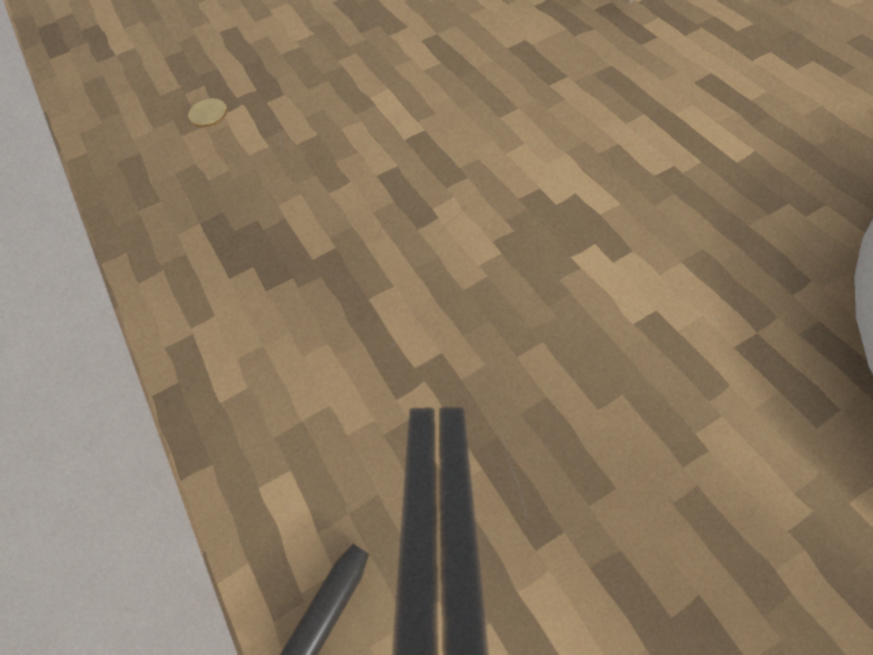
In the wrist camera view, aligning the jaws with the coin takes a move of 115 millimetres left and 47 millimetres up.
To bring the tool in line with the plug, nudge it left.
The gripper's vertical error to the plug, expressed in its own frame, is 79 millimetres down.
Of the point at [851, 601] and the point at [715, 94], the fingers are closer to the point at [851, 601].
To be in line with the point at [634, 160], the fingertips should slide 90 millimetres right.
